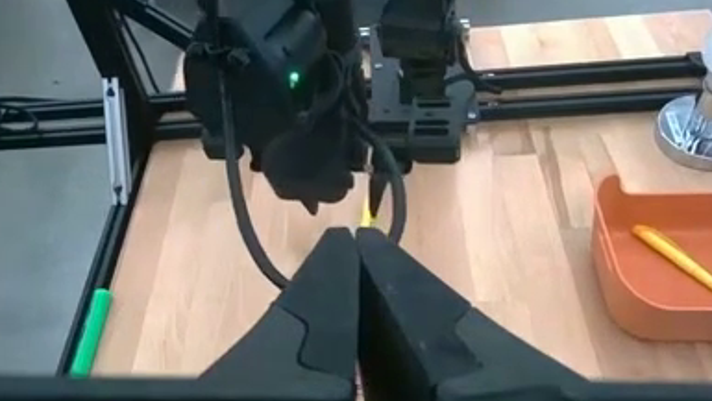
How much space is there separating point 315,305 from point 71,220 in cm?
186.9

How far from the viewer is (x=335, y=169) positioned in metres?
0.367

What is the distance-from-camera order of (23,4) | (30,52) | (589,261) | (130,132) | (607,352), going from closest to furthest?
(607,352)
(589,261)
(130,132)
(30,52)
(23,4)

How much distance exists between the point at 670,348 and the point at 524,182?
214 millimetres

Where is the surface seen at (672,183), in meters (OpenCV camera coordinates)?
(0.330, -0.019, 0.667)

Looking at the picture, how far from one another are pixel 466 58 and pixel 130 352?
536 millimetres

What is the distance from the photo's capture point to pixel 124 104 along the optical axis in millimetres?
688

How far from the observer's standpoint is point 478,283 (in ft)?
1.969

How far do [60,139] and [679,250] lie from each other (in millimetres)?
727

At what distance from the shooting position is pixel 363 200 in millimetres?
672

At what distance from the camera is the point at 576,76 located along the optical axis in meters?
0.758

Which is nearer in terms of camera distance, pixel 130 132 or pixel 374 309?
pixel 374 309

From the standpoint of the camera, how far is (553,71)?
29.99 inches

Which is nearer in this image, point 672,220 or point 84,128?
point 672,220

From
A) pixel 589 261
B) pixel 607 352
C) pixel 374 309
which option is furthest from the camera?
pixel 589 261

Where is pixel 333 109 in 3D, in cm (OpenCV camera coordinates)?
(-1.4, -5.3, 34.6)

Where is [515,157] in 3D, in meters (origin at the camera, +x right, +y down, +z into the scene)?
(0.178, -0.050, 0.703)

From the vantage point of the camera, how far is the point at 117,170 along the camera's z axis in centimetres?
68.1

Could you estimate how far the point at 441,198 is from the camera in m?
0.670

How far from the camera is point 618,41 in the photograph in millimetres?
814

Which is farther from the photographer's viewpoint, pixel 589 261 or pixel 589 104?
pixel 589 104

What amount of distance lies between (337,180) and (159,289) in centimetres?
32.4

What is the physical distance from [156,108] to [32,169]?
141.5 centimetres
